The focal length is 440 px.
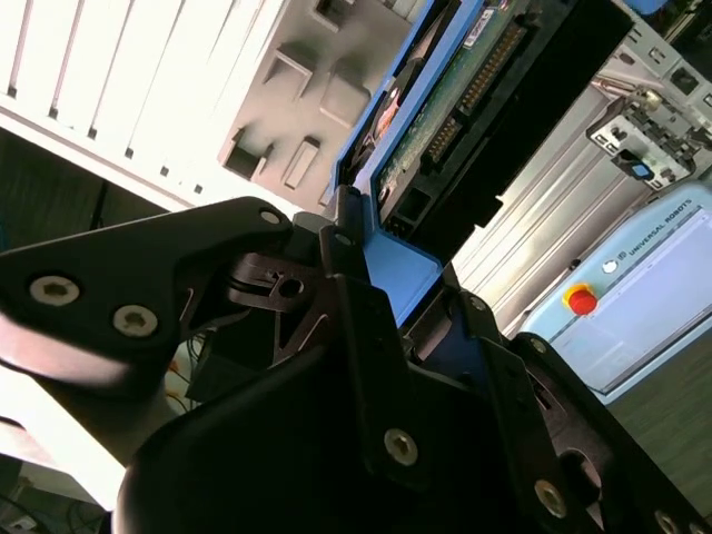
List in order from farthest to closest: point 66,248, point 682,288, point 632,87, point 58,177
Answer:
point 58,177
point 682,288
point 632,87
point 66,248

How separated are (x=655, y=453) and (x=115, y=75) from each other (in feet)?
8.69

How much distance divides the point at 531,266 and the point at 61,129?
0.56 m

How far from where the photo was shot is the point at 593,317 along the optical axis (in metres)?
0.55

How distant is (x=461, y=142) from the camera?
123 mm

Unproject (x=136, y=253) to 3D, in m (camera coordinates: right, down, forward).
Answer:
(-0.040, -0.002, 0.080)

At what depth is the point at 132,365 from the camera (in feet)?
0.21

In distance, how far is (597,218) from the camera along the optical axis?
1.704ft

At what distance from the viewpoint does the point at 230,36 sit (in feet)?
1.37

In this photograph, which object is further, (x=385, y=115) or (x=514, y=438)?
(x=385, y=115)

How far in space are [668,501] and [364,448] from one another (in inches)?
2.75

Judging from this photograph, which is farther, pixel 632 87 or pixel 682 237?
pixel 682 237

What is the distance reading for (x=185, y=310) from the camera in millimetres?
93

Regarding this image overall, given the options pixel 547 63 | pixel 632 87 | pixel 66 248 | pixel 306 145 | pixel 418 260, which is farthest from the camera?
pixel 306 145

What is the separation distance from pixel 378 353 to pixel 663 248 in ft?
1.78

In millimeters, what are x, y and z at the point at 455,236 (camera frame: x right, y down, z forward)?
(31, -9, 135)

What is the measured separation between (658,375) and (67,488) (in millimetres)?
2556

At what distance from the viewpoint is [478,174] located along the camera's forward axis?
125 millimetres

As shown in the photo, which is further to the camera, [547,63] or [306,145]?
[306,145]

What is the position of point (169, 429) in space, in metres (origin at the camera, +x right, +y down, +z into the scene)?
(-0.026, 0.023, 0.060)

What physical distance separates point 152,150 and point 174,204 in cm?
6.2

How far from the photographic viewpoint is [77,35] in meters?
0.41

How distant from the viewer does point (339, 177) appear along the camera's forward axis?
217 mm
